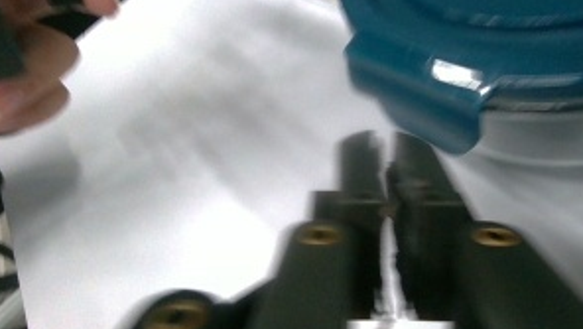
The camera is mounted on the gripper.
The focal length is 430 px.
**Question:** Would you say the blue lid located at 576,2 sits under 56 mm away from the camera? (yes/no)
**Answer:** no

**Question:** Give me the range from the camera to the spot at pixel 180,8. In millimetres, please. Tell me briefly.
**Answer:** The depth of the spot at pixel 180,8 is 394 mm.

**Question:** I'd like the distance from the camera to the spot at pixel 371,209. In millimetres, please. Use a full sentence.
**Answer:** From the viewpoint of this photo, the spot at pixel 371,209 is 78 mm away.

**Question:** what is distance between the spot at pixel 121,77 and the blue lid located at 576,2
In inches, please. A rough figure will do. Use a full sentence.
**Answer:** The vector from the spot at pixel 121,77 to the blue lid located at 576,2 has a length of 14 in.

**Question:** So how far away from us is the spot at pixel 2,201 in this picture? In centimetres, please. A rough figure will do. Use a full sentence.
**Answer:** From the viewpoint of this photo, the spot at pixel 2,201 is 36 cm away.

